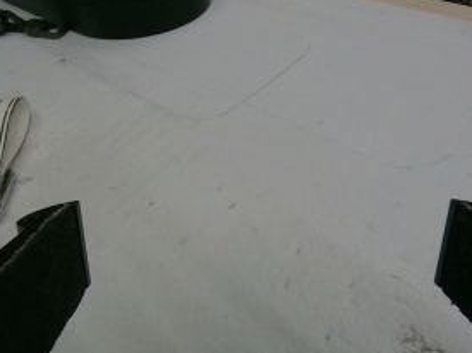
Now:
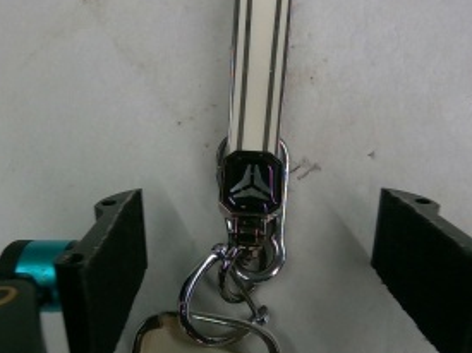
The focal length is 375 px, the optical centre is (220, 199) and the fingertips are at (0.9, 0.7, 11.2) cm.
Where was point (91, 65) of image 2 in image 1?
out of view
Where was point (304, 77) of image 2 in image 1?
[33, 147]
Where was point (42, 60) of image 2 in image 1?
out of view
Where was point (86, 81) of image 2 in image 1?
out of view
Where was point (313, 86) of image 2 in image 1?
[36, 149]
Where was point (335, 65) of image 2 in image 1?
[49, 139]
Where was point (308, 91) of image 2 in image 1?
[34, 151]
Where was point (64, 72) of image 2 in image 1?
out of view
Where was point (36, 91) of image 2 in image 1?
out of view
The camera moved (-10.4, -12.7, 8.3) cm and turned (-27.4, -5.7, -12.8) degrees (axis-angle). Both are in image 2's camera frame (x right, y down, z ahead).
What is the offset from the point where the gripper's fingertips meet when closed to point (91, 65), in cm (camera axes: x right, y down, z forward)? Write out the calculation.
In image 1: out of view, so can't triangulate
Depth ≈ 12.6 cm
Right of the camera = (x - centre x) × depth / focal length = (91 - 220) × 12.6 / 375 = -4.3 cm
Down from the camera = (y - centre y) × depth / focal length = (65 - 199) × 12.6 / 375 = -4.5 cm
From the fingertips = (right, down, depth) - fingertips = (-4.3, -4.5, 12.6) - (0.9, 0.7, 11.2) = (-5.2, -5.2, 1.4) cm
Would closing now pinch that exact spot? no
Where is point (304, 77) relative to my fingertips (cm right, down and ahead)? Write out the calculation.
In image 1: (33, 147)
Lens distortion: small
Without the rotation = (33, 147) rotated by (27.4, 5.7, 12.8) degrees = (81, -106)
Disparity in x = 81 - 304 = -223 px
Pixels from centre = 81 - 220 = -139 px
Depth = (focal length × move right - pixels from centre × move ahead) / disparity = (375 × (-10.4) - (-139) × 8.3) / (-223) = (-3900 - (-1153.7)) / (-223) = -2746.3 / (-223) = 12.3 cm
Right of the camera = (x - centre x) × depth / focal length = (304 - 220) × 12.3 / 375 = 2.8 cm
Down from the camera = (y - centre y) × depth / focal length = (77 - 199) × 12.3 / 375 = -4.0 cm
From the fingertips = (right, down, depth) - fingertips = (2.8, -4.0, 12.3) - (0.9, 0.7, 11.2) = (1.9, -4.7, 1.1) cm
Would closing now pinch that exact spot? no
